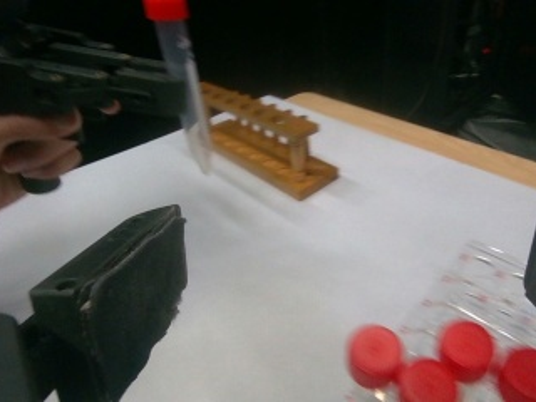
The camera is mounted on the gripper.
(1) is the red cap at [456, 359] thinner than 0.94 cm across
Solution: Nope.
